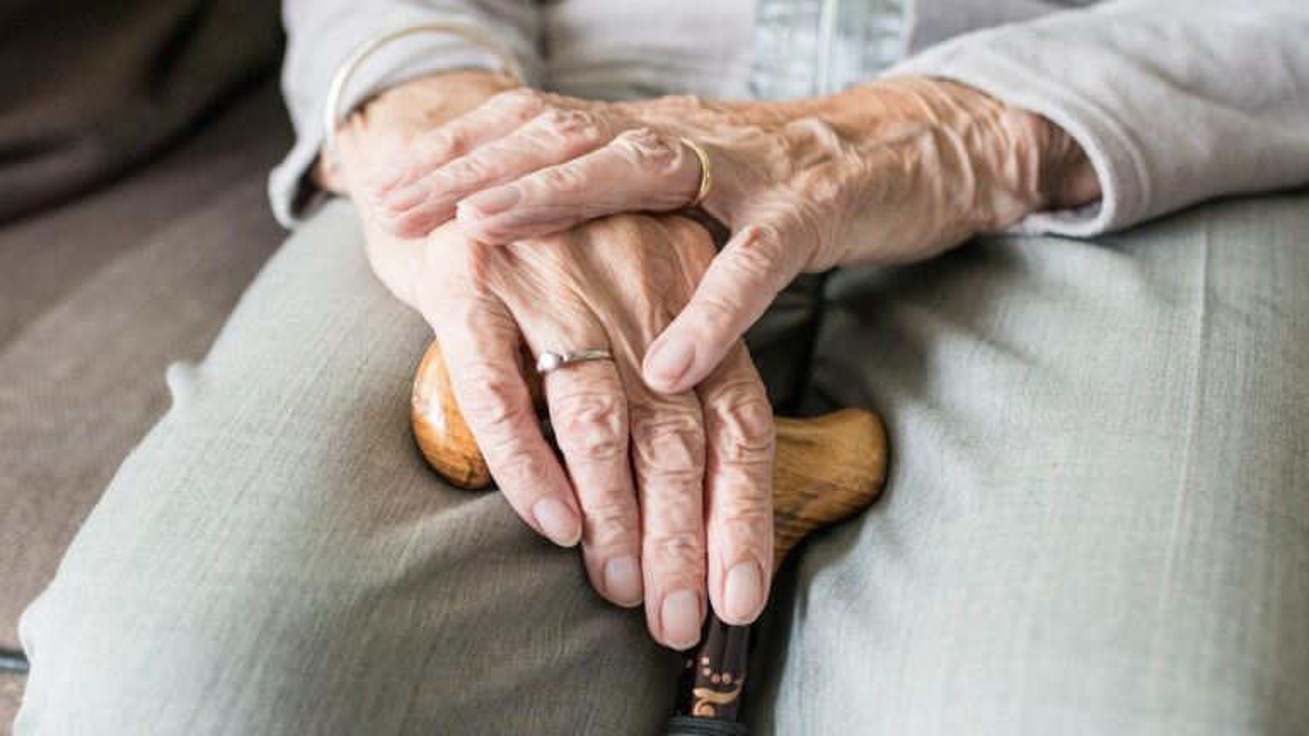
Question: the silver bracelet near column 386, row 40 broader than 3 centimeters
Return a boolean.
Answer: True

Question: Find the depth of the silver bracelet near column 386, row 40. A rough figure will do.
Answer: Around 40 centimeters.

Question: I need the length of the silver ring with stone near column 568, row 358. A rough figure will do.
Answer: Around 2 centimeters, longest side.

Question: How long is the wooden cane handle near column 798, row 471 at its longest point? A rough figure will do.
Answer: Looks like 13 centimeters.

